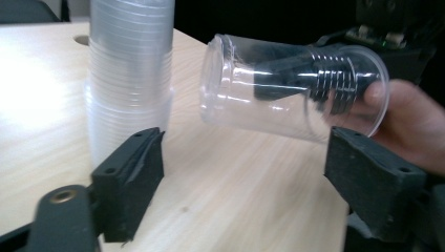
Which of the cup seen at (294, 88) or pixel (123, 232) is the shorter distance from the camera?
pixel (123, 232)
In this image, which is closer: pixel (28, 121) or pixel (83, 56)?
pixel (28, 121)
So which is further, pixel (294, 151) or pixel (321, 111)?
pixel (294, 151)
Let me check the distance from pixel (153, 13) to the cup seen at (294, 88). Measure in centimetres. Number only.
10
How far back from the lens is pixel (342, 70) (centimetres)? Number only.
14
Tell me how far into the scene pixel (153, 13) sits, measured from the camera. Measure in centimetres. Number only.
15
